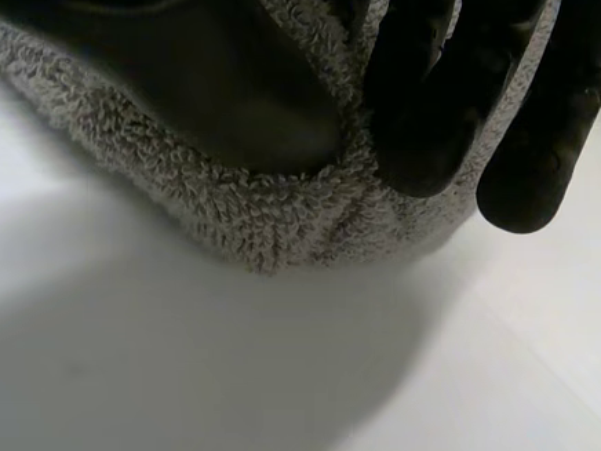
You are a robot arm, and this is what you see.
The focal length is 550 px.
Please report the distance between the lens and pixel (479, 435). Reply in plain English. The scene depth at pixel (479, 435) is 0.139 m.
does pixel (102, 348) exceed 0.04 m in distance from the camera
Yes or no? yes
How far does the camera sit from pixel (10, 231)? Reply in plain English. Looking through the camera, pixel (10, 231) is about 0.116 m away.
distance pixel (252, 377) and pixel (102, 348)
Reply in plain English. The distance separating pixel (252, 377) and pixel (102, 348) is roughly 0.032 m.
please estimate depth for pixel (393, 450)
Reply in plain English. The scene depth at pixel (393, 450) is 0.124 m.
